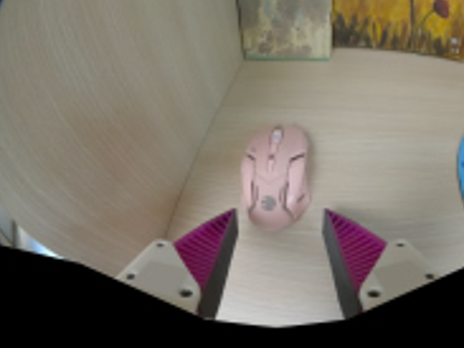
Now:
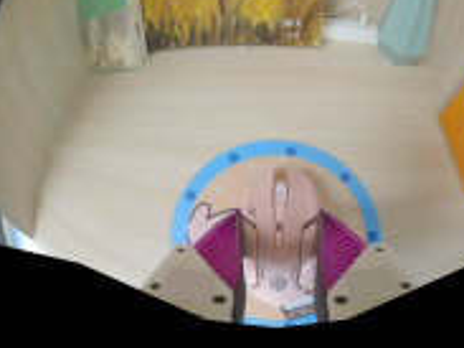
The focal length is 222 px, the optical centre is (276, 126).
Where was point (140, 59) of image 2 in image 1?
[329, 51]
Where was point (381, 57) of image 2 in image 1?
out of view
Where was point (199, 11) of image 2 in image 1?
[393, 17]
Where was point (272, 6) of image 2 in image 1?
[446, 26]
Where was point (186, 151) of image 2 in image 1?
[442, 132]
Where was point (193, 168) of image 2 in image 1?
[455, 145]
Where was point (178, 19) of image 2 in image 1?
[373, 19]
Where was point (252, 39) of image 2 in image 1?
[430, 50]
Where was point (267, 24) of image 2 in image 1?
[441, 39]
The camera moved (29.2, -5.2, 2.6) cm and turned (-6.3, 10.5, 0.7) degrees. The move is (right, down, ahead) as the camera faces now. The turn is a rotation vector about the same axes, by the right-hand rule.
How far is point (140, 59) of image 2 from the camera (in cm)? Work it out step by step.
In image 1: (329, 51)
Lens distortion: too large to triangulate
Depth by eye ≈ 35.8 cm
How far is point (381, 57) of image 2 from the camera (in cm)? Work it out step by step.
In image 1: out of view, so can't triangulate
Depth by eye ≈ 37.8 cm
